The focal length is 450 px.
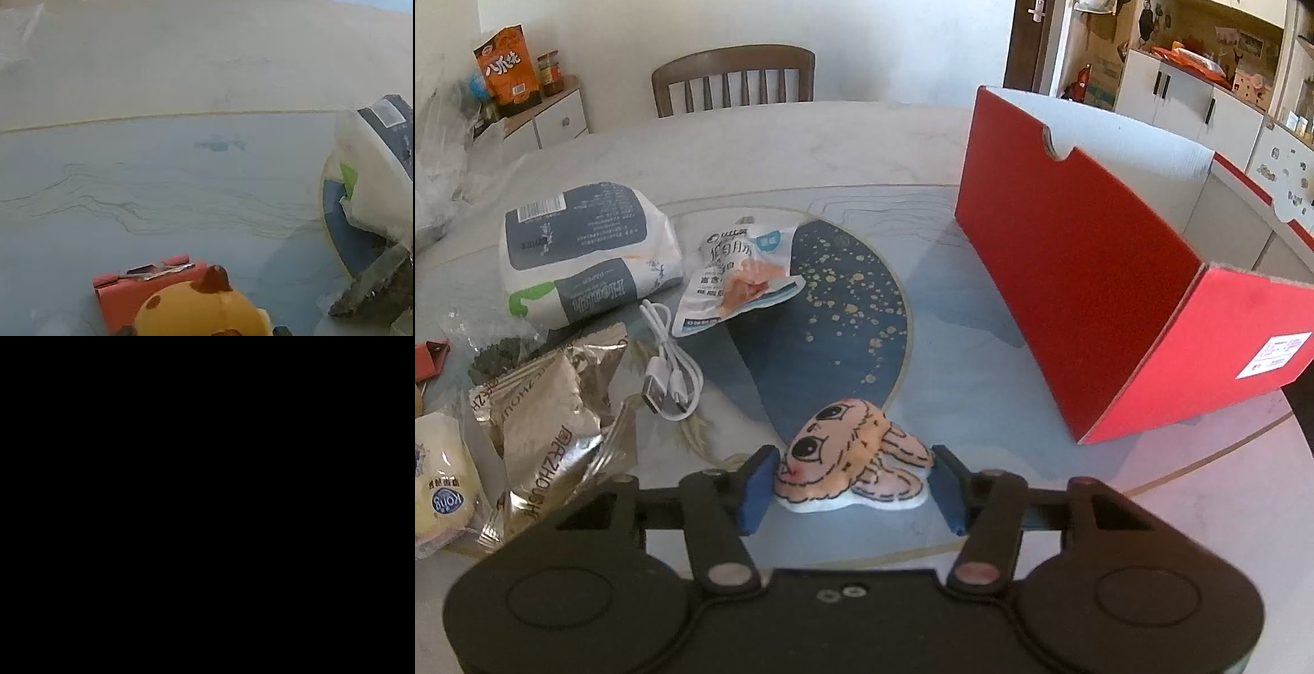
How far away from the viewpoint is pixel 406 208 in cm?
21.3

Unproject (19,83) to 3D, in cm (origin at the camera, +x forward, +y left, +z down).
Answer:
(37.6, 16.5, -7.9)

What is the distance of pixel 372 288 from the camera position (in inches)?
7.81

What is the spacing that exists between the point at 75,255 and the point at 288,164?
15.7cm

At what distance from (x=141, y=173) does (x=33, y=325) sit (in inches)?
4.91

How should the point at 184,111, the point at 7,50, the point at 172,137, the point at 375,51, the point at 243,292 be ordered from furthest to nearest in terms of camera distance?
the point at 375,51 → the point at 7,50 → the point at 184,111 → the point at 172,137 → the point at 243,292

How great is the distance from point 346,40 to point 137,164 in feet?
1.109

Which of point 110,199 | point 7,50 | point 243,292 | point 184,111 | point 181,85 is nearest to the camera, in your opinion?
point 243,292

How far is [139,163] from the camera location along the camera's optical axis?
298 millimetres

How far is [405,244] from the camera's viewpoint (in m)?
0.205

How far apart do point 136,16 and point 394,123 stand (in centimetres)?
36.1

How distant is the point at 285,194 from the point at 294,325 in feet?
0.320

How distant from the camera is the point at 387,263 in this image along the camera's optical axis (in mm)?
199

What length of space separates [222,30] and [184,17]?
2.10 inches

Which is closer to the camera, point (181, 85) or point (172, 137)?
point (172, 137)

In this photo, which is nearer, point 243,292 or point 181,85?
point 243,292

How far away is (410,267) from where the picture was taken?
198 mm

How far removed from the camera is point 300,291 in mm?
227

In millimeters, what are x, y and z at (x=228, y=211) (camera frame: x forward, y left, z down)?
(270, -13, 26)

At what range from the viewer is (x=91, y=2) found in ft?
1.768

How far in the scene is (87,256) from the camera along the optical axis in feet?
0.769

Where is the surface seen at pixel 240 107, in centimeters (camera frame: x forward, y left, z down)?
(36.4, -2.8, -4.9)
